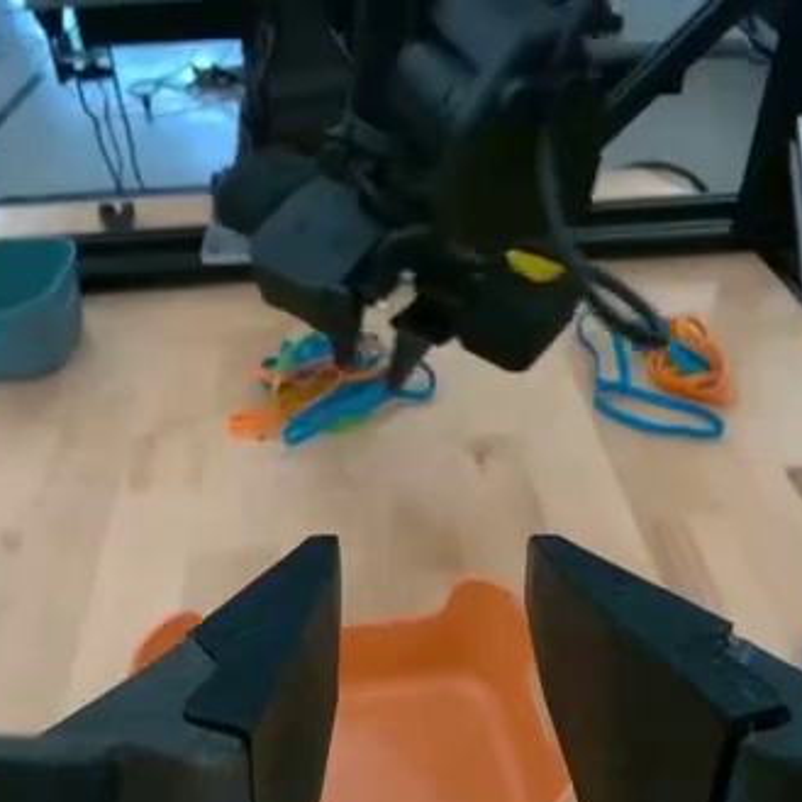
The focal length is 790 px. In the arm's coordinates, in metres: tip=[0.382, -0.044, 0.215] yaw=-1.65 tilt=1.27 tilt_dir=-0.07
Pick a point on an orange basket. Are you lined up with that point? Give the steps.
Orange basket: at (447, 781)
Spot straight below the gripper: below the image
Gap right in the image ≈ 0.012 m
Gap up in the image ≈ 0.091 m
Image right, in the arm's axes = (cos(yaw), sin(yaw)) = (cos(-1.65), sin(-1.65)) = (-0.079, -0.997)
Image up, in the arm's axes = (-sin(yaw), cos(yaw)) = (0.997, -0.079)
Move = gap right · image right + gap up · image up = 0.012 · (-0.079, -0.997) + 0.091 · (0.997, -0.079) = (0.090, -0.019) m
Goal = tip + move = (0.382, -0.044) + (0.090, -0.019) = (0.472, -0.063) m
Length of the move = √(0.090² + (-0.019)²) = 0.092 m
Lined up (within 0.02 m)? 0.092 ≥ 0.02, so no
